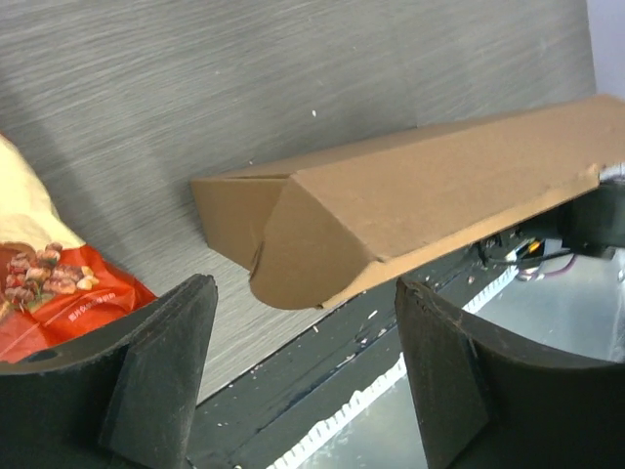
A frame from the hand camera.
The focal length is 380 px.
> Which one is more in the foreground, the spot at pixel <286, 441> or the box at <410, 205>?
the box at <410, 205>
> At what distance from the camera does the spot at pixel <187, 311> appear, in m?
0.114 m
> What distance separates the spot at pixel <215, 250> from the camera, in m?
0.316 m
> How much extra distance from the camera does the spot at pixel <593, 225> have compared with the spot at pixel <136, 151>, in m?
0.125 m
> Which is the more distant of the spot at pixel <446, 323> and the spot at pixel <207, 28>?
the spot at pixel <207, 28>
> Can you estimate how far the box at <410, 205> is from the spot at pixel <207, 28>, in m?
0.252 m
